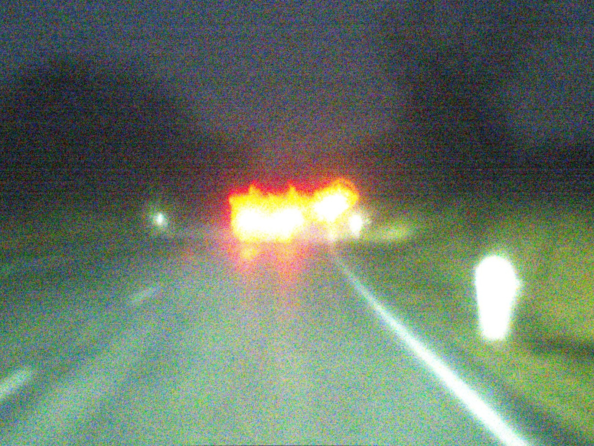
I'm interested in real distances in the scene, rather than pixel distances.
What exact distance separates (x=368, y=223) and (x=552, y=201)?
91.9 ft

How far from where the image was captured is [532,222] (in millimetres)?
34536

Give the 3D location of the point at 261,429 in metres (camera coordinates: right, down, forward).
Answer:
(-0.23, 1.33, 8.31)

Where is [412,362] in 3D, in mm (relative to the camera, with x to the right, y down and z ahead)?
(1127, 1351, 12449)

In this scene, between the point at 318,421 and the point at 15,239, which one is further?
the point at 15,239

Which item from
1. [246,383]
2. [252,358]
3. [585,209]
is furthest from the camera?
[585,209]

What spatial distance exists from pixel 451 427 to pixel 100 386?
3114 millimetres

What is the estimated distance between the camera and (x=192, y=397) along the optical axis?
9753 millimetres

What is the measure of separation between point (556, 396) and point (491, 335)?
428cm

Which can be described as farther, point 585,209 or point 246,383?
point 585,209

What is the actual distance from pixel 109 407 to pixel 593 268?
49.3 feet

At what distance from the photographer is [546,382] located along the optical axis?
34.8ft

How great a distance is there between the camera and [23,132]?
52.5m

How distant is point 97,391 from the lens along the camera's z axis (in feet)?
32.9

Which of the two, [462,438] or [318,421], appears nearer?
[462,438]

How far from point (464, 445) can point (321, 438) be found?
2.99 ft

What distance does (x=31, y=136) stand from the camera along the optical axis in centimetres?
5307

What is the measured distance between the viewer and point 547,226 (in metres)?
31.5

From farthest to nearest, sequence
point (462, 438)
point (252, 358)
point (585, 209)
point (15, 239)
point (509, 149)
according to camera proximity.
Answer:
point (509, 149) > point (15, 239) > point (585, 209) > point (252, 358) > point (462, 438)

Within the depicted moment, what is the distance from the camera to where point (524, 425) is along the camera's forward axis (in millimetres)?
8557

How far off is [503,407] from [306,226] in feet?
110

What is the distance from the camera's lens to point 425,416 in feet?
30.0

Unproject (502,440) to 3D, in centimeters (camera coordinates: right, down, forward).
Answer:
(135, 142, 838)
